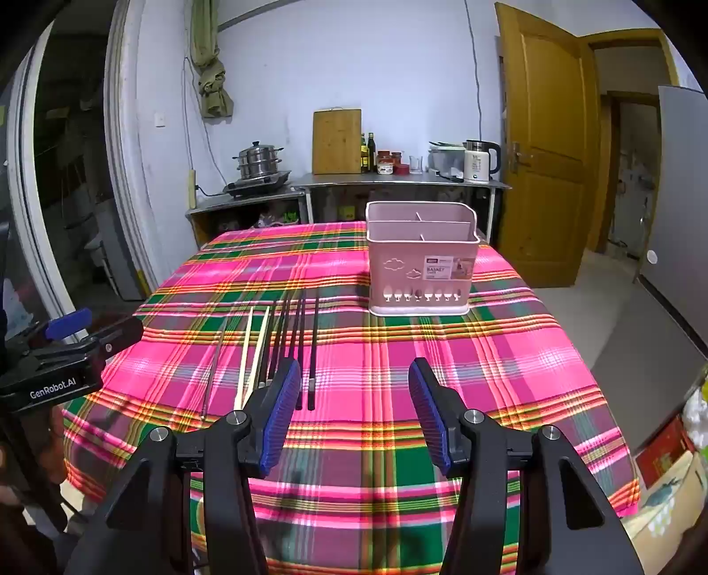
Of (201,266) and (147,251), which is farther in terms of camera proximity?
(147,251)

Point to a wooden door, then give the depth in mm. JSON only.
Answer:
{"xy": [547, 146], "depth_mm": 1139}

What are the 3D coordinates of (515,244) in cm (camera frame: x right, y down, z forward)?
(104.5, -34.0, 149.9)

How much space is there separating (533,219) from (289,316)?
168.3cm

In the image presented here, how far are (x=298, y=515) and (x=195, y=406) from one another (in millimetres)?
174

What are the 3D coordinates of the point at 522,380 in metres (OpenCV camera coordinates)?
(0.197, 0.096, 0.260)

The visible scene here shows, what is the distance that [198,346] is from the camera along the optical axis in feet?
1.132

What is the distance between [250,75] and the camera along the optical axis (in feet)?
4.263

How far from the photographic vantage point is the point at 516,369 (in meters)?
0.274

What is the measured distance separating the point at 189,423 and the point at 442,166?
1.705 m

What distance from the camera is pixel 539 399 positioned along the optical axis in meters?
0.232

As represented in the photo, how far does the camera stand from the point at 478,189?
1.506m

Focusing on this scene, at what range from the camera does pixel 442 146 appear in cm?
135.2

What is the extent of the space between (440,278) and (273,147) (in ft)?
4.822

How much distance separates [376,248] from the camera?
0.334 metres

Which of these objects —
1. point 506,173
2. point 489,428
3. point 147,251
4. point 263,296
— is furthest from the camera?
point 506,173

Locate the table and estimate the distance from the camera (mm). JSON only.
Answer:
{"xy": [509, 376], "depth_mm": 268}

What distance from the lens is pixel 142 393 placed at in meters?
0.265

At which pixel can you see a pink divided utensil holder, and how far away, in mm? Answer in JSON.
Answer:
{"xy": [423, 259], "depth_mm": 336}

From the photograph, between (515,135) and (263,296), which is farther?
(515,135)
